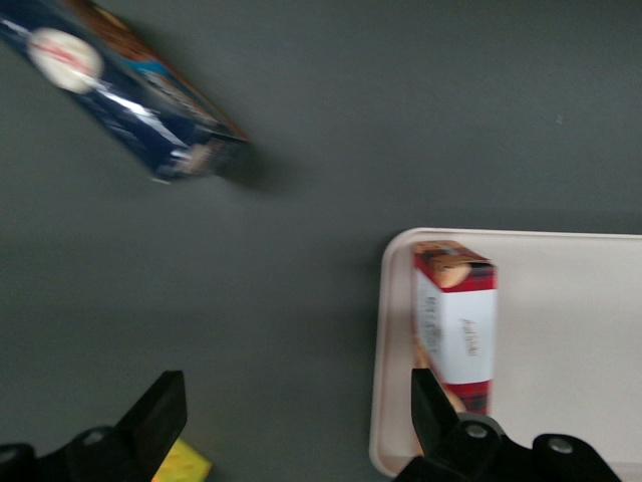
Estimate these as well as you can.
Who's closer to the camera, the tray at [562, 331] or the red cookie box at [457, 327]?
red cookie box
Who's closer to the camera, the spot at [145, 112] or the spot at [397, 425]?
spot at [145, 112]
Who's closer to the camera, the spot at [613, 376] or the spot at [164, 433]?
spot at [164, 433]
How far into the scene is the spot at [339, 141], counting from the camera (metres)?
0.334
